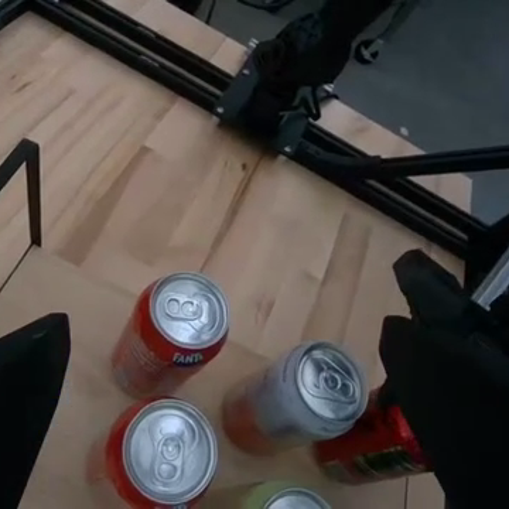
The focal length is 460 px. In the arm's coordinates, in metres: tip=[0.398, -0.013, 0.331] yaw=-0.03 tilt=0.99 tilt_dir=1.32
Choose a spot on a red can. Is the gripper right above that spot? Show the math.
Red can: pixel (171, 341)
Spot straight below the gripper: (103, 471)
Error right in the picture ≈ 0.032 m
Error up in the picture ≈ 0.075 m
Picture right, in the arm's axes = (cos(yaw), sin(yaw)) = (cos(-0.03), sin(-0.03)) = (1.000, -0.030)
Picture up, in the arm's axes = (-sin(yaw), cos(yaw)) = (0.030, 1.000)
Move = error right × picture right + error up × picture up = 0.032 × (1.000, -0.030) + 0.075 × (0.030, 1.000) = (0.034, 0.074) m
New position = tip + move = (0.398, -0.013) + (0.034, 0.074) = (0.432, 0.061) m
Length of the move = √(0.034² + 0.074²) = 0.081 m
Lined up (within 0.02 m)? 0.081 ≥ 0.02, so no
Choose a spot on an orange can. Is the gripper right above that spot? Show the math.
Orange can: pixel (151, 460)
Spot straight below the gripper: (103, 471)
Error right in the picture ≈ 0.023 m
Error up in the picture ≈ 0.005 m
Picture right, in the arm's axes = (cos(yaw), sin(yaw)) = (cos(-0.03), sin(-0.03)) = (1.000, -0.030)
Picture up, in the arm's axes = (-sin(yaw), cos(yaw)) = (0.030, 1.000)
Move = error right × picture right + error up × picture up = 0.023 × (1.000, -0.030) + 0.005 × (0.030, 1.000) = (0.023, 0.004) m
New position = tip + move = (0.398, -0.013) + (0.023, 0.004) = (0.421, -0.009) m
Length of the move = √(0.023² + 0.004²) = 0.023 m
Lined up (within 0.02 m)? 0.023 ≥ 0.02, so no
